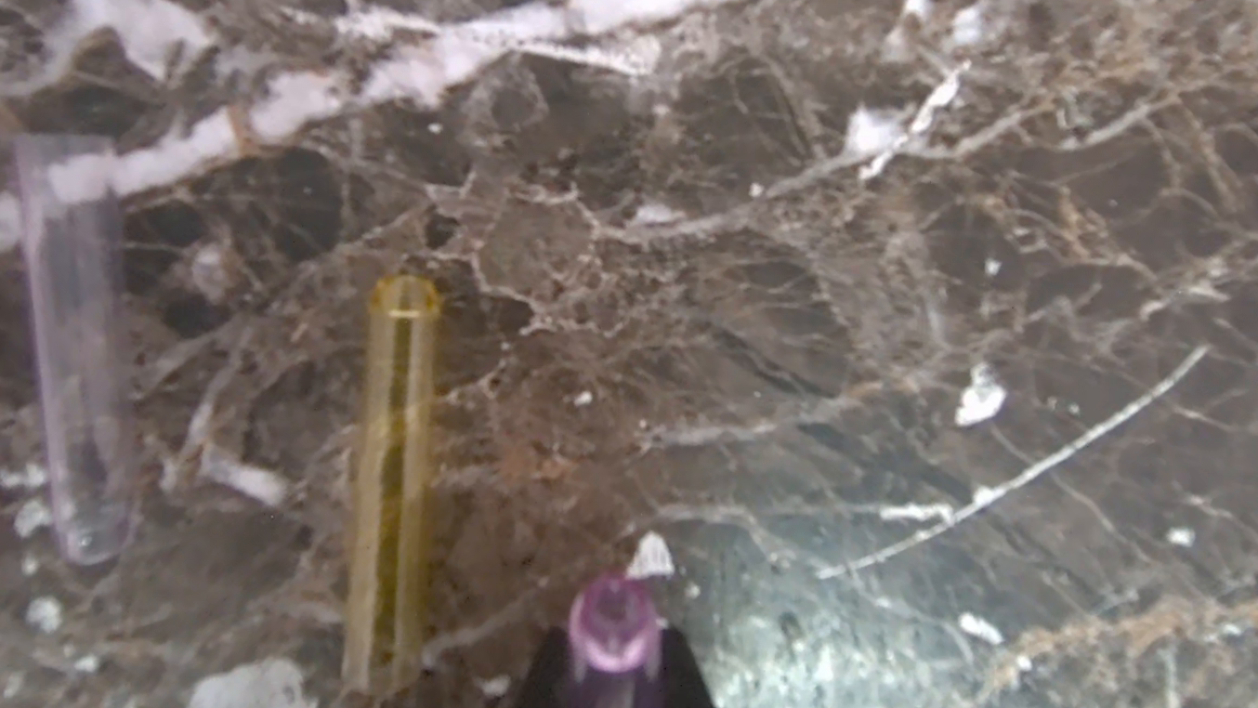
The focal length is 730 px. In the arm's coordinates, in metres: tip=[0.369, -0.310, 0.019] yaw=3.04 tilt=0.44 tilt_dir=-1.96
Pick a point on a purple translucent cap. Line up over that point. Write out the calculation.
Purple translucent cap: at (612, 615)
Going straight down, the gripper lands at: (610, 665)
Offset right in the image ≈ -0.001 m
Offset up in the image ≈ 0.010 m
Image right, in the arm's axes = (cos(yaw), sin(yaw)) = (cos(3.04), sin(3.04)) = (-0.995, 0.101)
Image up, in the arm's axes = (-sin(yaw), cos(yaw)) = (-0.101, -0.995)
Move = offset right × image right + offset up × image up = -0.001 × (-0.995, 0.101) + 0.010 × (-0.101, -0.995) = (0.000, -0.010) m
Target = tip + move = (0.369, -0.310) + (0.000, -0.010) = (0.369, -0.320) m
Distance to move = √(0.000² + (-0.010)²) = 0.010 m
Lined up before the move (within 0.02 m)? 0.010 < 0.02, so yes
